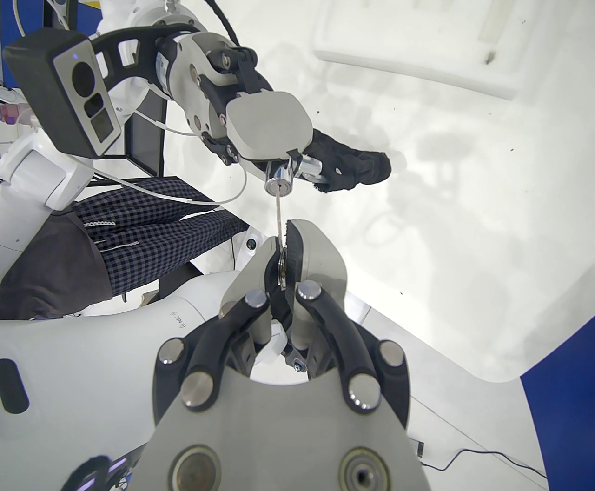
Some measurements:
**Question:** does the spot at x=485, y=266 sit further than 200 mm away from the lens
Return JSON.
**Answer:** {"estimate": true}

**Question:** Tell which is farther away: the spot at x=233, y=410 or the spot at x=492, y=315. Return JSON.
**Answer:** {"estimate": "spot at x=492, y=315"}

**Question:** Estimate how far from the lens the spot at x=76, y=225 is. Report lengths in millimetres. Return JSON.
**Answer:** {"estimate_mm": 631}

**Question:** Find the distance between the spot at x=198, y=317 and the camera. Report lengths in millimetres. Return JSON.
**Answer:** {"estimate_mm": 420}

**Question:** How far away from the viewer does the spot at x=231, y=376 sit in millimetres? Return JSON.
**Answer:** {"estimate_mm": 61}

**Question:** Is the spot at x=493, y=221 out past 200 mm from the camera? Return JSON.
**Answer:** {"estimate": true}

